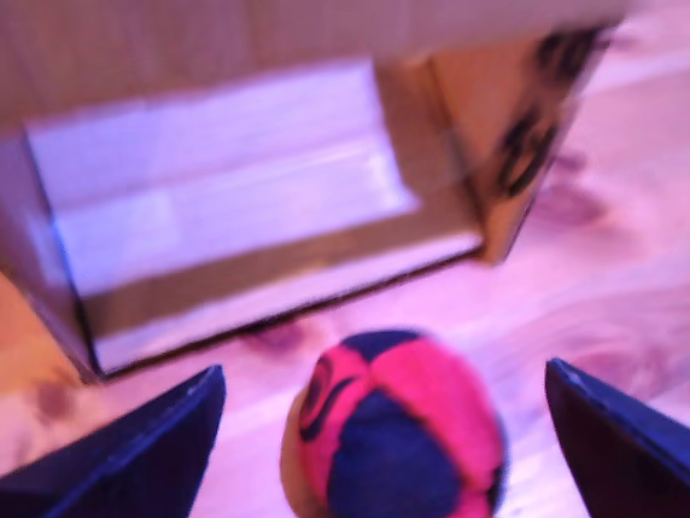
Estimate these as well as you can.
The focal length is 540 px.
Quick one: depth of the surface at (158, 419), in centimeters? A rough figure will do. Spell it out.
Ten centimetres.

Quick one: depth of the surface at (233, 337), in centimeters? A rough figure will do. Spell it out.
Seventeen centimetres.

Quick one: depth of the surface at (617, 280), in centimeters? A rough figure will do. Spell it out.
Nineteen centimetres.

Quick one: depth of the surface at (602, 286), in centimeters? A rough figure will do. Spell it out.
Nineteen centimetres.

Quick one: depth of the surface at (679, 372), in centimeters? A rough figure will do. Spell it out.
Seventeen centimetres.

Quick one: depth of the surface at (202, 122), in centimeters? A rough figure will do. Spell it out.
Seventeen centimetres.

